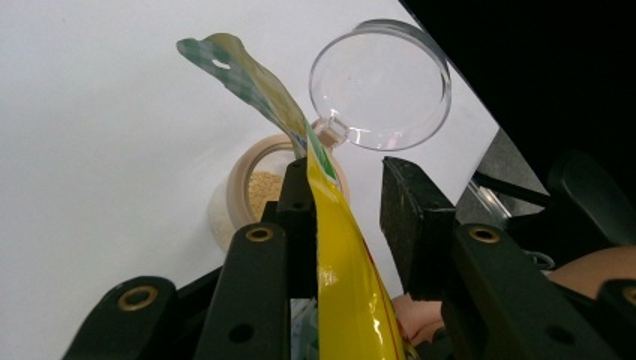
Question: which one closer to camera, the point at (491, 171) or the point at (65, 158)?
Answer: point at (65, 158)

Question: For this image, determine the depth of the point at (462, 171). Report lengths in meters. Number only.
Answer: 0.417

Question: does the point at (422, 164) exceed 0.16 m in distance from the camera
Answer: yes

Question: Between the point at (54, 66) and the point at (254, 125), how far is it in meters? Number only.
Answer: 0.155

Question: What is the direct line distance between the point at (462, 171) and the point at (462, 272) in meters? Number only.
Answer: 0.380

Question: distance camera the point at (254, 125)
Report lengths in meters. Number only.
Answer: 0.304

Question: The point at (462, 272): more than 0.029 m from the lens or not?
Answer: yes

Question: Depth to the point at (54, 66), please. Report lengths in meters. Number only.
Answer: 0.242

